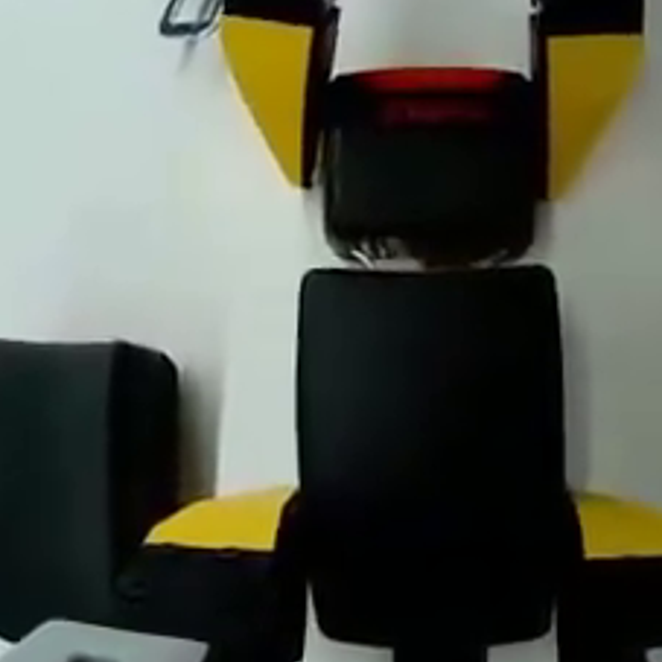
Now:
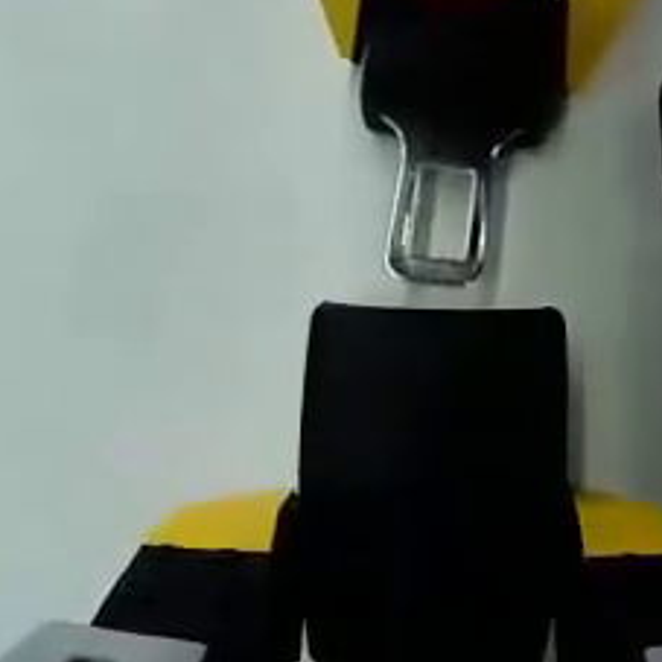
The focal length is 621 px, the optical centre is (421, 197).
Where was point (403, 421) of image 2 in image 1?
[26, 434]
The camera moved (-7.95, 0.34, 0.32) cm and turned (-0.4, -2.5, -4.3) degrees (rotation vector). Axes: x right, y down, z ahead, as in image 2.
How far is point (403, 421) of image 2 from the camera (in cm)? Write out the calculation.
Same point in image 1: (26, 434)
Lens distortion: too large to triangulate
Depth: about 10.6 cm
